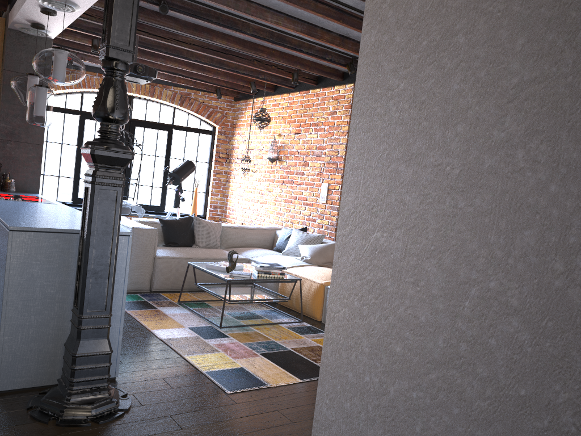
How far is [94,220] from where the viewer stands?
2.35 meters

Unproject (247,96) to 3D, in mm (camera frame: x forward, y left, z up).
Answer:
(8130, 701, 2019)

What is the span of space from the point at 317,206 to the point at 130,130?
12.1 feet

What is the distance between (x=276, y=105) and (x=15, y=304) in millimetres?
5582

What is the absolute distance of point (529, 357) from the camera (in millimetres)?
569

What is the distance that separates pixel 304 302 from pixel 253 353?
133 cm

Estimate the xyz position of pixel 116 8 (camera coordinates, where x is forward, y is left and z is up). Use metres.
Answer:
(2.31, 0.80, 0.98)

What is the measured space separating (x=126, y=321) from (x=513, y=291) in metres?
3.80

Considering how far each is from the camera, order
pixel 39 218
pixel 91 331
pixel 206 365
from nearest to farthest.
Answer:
pixel 91 331 < pixel 39 218 < pixel 206 365

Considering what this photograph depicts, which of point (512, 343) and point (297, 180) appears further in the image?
point (297, 180)

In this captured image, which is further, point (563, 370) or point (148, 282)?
point (148, 282)

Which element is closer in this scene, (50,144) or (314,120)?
(314,120)

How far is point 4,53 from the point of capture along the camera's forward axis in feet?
16.1

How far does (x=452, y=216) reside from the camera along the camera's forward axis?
2.17ft

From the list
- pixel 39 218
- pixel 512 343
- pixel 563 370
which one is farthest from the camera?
pixel 39 218

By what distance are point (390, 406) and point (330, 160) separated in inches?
229

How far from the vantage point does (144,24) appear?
17.3 ft

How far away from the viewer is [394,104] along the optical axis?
2.49 ft

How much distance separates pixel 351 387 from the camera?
794 mm

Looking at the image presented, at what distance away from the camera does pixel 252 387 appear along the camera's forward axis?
294 centimetres

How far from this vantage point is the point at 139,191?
44.4 meters

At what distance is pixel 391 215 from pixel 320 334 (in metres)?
3.61

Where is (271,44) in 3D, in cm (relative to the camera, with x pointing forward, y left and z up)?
(504, 19, 177)
